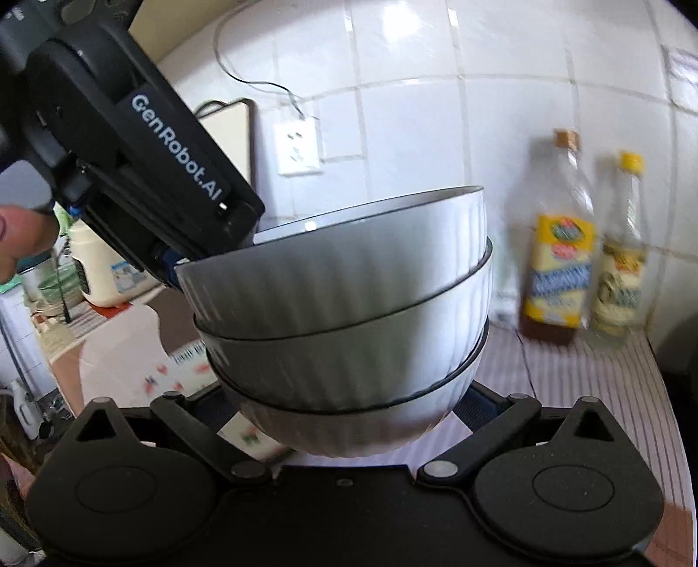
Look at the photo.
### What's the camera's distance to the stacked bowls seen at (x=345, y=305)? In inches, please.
~2.3 inches

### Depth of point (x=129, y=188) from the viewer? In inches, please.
~3.1 inches

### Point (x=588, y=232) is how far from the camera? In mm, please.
~268 millimetres

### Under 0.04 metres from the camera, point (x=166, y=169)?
Nope

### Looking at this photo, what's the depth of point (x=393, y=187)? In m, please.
~0.437 metres

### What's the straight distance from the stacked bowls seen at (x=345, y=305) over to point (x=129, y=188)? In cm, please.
~7.7 centimetres

